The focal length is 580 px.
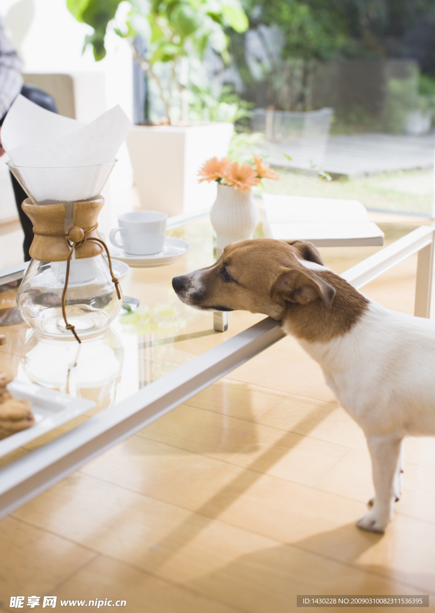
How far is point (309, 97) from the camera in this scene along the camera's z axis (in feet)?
11.9

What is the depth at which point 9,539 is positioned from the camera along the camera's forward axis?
985 millimetres

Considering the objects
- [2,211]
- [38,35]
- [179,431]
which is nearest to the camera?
[179,431]

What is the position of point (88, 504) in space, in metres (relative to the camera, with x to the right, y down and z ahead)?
(-0.24, 0.37, 1.07)

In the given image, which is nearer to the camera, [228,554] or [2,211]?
[228,554]

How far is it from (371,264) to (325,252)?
4.8 inches

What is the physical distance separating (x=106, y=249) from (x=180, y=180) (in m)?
2.21

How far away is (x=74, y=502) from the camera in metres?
1.07

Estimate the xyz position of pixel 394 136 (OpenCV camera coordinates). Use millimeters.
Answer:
(1045, -1004, 3410)

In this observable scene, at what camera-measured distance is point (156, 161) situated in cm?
310

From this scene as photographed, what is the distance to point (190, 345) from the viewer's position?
972mm

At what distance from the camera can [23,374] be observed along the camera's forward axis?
33.5 inches

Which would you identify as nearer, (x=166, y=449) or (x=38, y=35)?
(x=166, y=449)

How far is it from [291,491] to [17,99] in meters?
0.91

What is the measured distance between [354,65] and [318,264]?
112 inches

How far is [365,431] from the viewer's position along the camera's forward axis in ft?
3.01

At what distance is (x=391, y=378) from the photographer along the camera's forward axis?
0.87 metres

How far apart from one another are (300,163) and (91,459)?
3.44 m

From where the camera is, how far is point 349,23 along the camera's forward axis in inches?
129

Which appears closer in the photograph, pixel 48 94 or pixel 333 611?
pixel 333 611

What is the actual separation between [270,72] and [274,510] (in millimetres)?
3234

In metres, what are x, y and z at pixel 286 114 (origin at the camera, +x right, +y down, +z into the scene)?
(0.45, -1.25, 3.75)

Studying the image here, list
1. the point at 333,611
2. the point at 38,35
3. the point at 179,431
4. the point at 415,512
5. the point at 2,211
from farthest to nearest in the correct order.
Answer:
the point at 38,35
the point at 2,211
the point at 179,431
the point at 415,512
the point at 333,611
